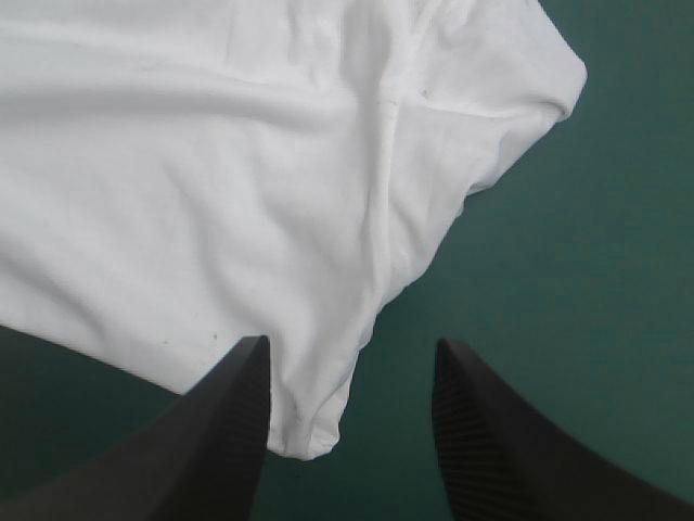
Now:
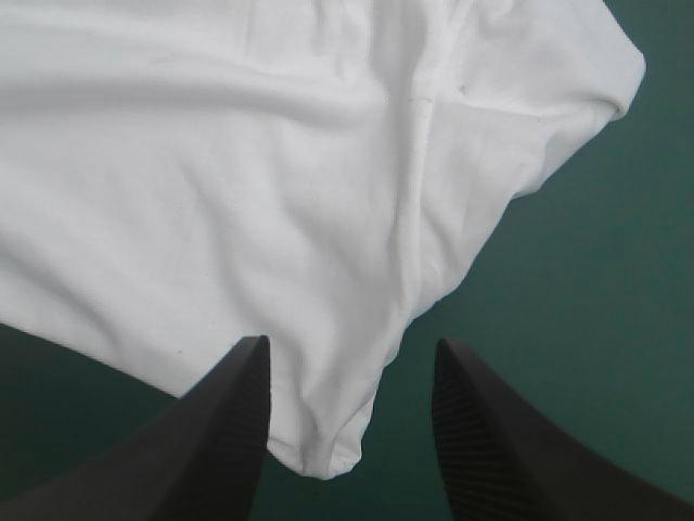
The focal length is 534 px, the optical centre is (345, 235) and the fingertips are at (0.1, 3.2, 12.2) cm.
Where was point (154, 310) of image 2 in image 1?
[140, 304]
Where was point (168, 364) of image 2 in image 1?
[154, 354]
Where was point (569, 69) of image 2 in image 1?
[518, 74]
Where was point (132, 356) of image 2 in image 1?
[118, 348]
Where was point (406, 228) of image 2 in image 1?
[376, 219]
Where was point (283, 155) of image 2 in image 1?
[262, 157]
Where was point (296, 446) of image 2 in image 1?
[278, 429]
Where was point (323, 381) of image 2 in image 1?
[302, 364]
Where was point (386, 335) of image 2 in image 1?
[360, 319]
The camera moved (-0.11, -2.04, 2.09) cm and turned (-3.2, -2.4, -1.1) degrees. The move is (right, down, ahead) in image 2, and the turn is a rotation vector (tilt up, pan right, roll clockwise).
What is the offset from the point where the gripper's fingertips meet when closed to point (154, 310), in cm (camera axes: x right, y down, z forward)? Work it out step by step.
In image 1: (140, 304)
Lens distortion: small
With the camera's turn undone = (140, 304) rotated by (3.2, 2.4, 1.1) degrees = (165, 269)
Disparity in y = 269 - 310 = -41 px
Pixels from centre = 269 - 235 = 34 px
Depth = (focal length * move down - pixels from centre * move ahead) / disparity = (534 * (-2.04) - 34 * 2.09) / (-41) = (-1089.36 - 71.06) / (-41) = -1160.42 / (-41) = 28.3 cm
Right of the camera = (x - centre x) * depth / focal length = (154 - 345) * 28.3 / 534 = -10.1 cm
Down from the camera = (y - centre y) * depth / focal length = (310 - 235) * 28.3 / 534 = 4.0 cm
Offset = (right, down, depth) - fingertips = (-10.1, 4.0, 28.3) - (0.1, 3.2, 12.2) = (-10.2, 0.8, 16.1) cm
Is that point where the fingertips would close? no
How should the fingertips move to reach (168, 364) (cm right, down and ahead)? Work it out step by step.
In image 1: (154, 354)
Lens distortion: small
With the camera's turn undone = (154, 354) rotated by (3.2, 2.4, 1.1) degrees = (179, 318)
Disparity in y = 318 - 364 = -46 px
Pixels from centre = 318 - 235 = 83 px
Depth = (focal length * move down - pixels from centre * move ahead) / disparity = (534 * (-2.04) - 83 * 2.09) / (-46) = (-1089.36 - 173.47) / (-46) = -1262.83 / (-46) = 27.5 cm
Right of the camera = (x - centre x) * depth / focal length = (168 - 345) * 27.5 / 534 = -9.1 cm
Down from the camera = (y - centre y) * depth / focal length = (364 - 235) * 27.5 / 534 = 6.6 cm
Offset = (right, down, depth) - fingertips = (-9.1, 6.6, 27.5) - (0.1, 3.2, 12.2) = (-9.2, 3.4, 15.3) cm
Is that point where the fingertips would close? no
